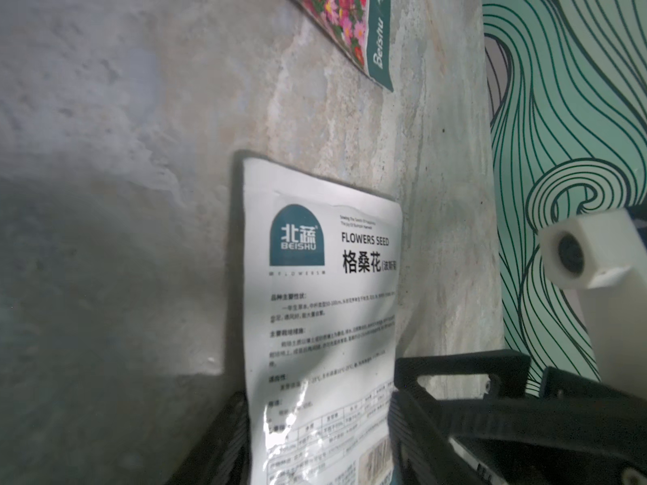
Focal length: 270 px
what depth is the white-backed packet located at (326,315) at
Answer in centimetres. Answer: 12.0 cm
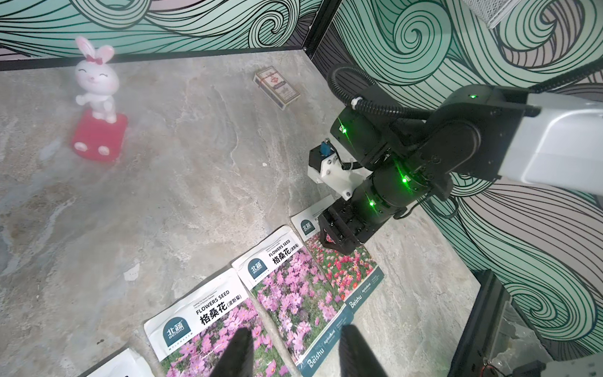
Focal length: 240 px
what depth is the small card box located at (277,85) at
Answer in centimetres. Answer: 52.4 cm
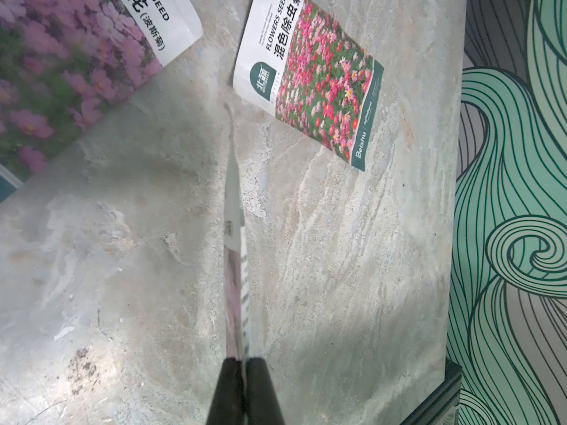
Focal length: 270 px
what depth is point (267,49) at
Answer in centimetres. Answer: 21.5 cm
